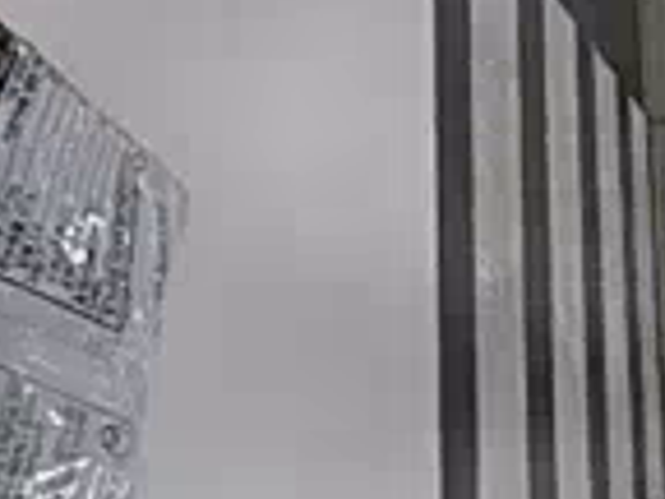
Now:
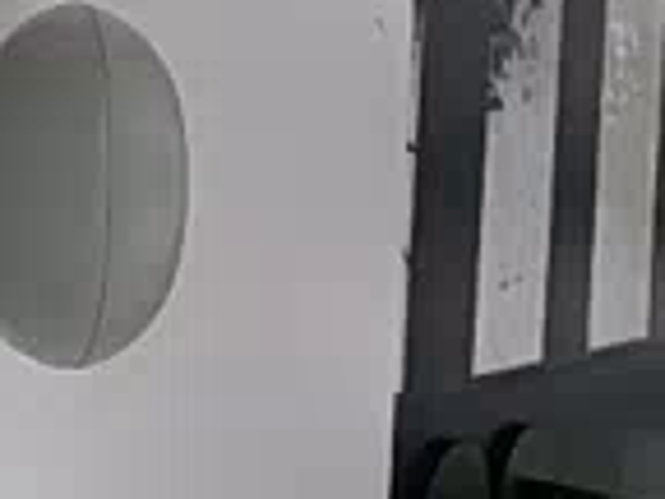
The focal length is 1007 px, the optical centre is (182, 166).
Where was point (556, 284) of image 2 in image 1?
out of view
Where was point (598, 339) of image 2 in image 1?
out of view
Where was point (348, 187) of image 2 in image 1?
out of view
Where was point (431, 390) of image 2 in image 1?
out of view
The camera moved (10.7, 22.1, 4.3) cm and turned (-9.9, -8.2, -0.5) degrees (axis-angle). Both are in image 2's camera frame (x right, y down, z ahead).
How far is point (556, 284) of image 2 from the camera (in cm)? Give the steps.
Same point in image 1: out of view, so can't triangulate
Depth ≈ 268.7 cm
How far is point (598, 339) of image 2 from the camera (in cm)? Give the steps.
Same point in image 1: out of view, so can't triangulate
Depth ≈ 292.4 cm
